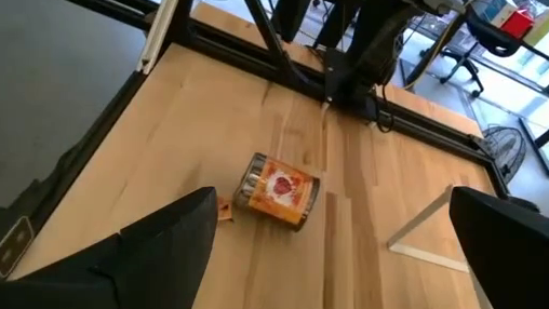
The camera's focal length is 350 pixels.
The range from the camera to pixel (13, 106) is 1.40 m.
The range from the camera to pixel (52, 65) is 1.59 m.
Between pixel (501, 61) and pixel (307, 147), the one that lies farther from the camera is pixel (501, 61).
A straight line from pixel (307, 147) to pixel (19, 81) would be 1.42 m long.
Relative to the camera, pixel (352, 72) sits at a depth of 0.68 m.
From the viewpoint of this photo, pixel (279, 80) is 0.68 m away.
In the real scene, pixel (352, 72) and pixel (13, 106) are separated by 1.35 m, point to point.
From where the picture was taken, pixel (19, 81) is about 1.48 m away.
